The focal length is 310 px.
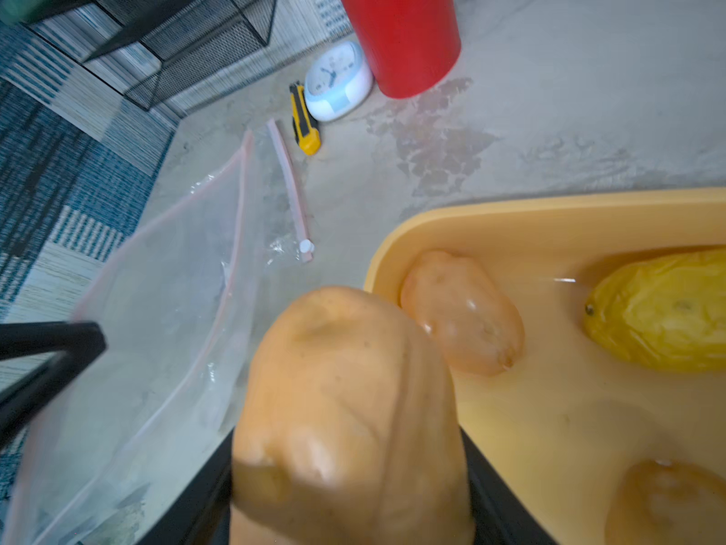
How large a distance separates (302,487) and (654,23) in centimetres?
42.8

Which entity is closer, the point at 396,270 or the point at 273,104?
the point at 396,270

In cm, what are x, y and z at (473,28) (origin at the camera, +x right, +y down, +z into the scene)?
(13.4, -27.8, 38.1)

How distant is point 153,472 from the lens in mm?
344

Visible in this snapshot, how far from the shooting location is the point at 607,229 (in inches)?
7.85

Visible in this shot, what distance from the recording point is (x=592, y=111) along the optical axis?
0.280 metres

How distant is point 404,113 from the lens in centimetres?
37.9

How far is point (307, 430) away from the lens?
6.7cm

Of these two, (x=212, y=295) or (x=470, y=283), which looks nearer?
(x=470, y=283)

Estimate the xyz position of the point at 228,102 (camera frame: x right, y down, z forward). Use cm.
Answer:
(-28.3, -33.2, 62.1)

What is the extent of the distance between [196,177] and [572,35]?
579mm

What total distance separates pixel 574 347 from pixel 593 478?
7.3 centimetres

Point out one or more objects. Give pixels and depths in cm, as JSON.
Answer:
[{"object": "tan potato", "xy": [347, 406], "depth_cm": 6.9}]

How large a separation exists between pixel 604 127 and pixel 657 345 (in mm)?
189

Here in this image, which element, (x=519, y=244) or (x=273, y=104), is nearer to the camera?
(x=519, y=244)

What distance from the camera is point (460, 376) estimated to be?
0.797 feet

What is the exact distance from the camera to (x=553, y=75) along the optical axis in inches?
12.18

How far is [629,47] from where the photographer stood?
28.8 cm
